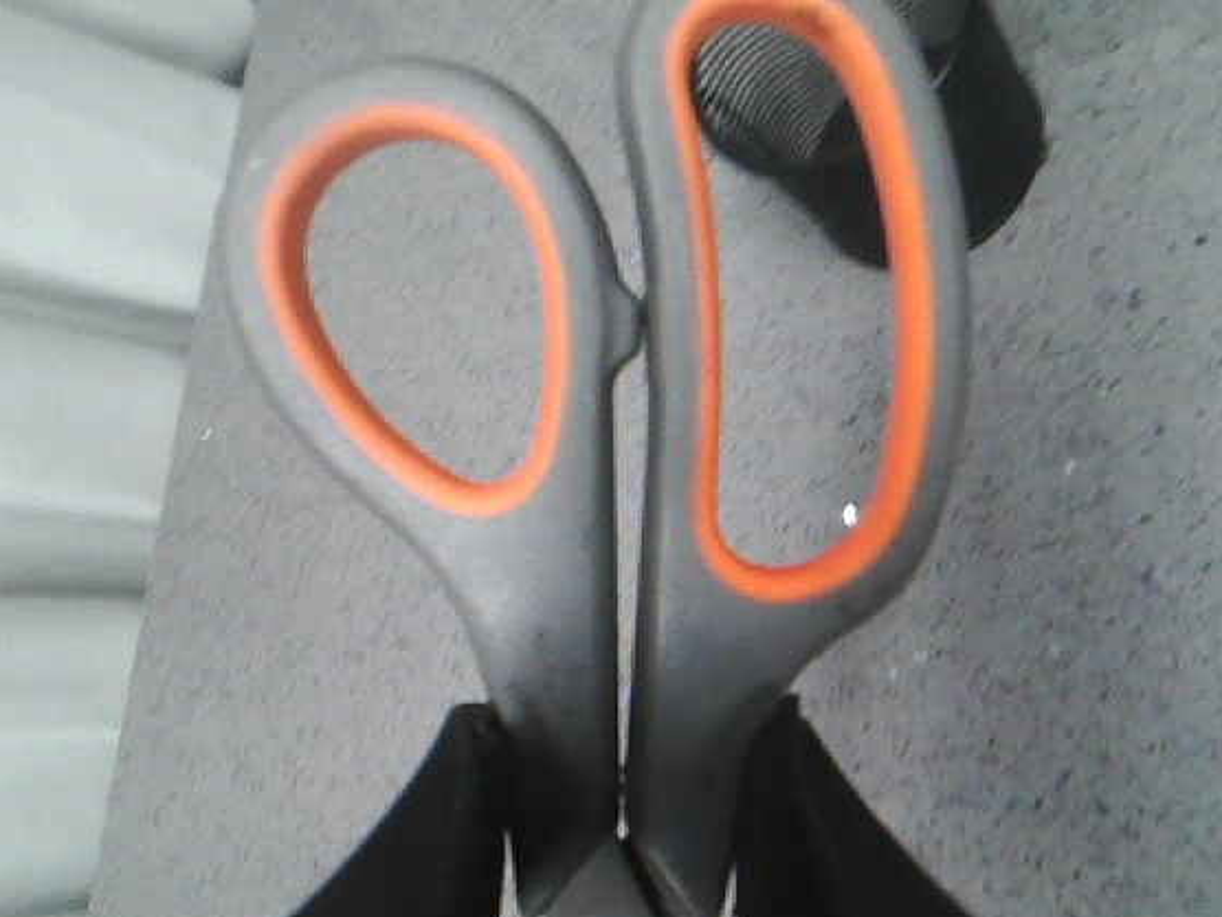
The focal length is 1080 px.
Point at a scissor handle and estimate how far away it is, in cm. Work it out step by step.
Pixel: (730, 625)
Edge pixels: (652, 465), (951, 462)
Apparent size = sqrt((951 - 652)^2 + (465 - 462)^2) = 299 px
Physical size: about 3.2 cm
Distance = focal length * physical size / apparent size = 1080 * 3.2 / 299 = 11.6 cm
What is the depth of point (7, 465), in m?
0.51
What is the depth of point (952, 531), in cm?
35.9
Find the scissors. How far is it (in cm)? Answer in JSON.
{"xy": [627, 856], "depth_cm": 12.0}
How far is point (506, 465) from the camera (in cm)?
46.3
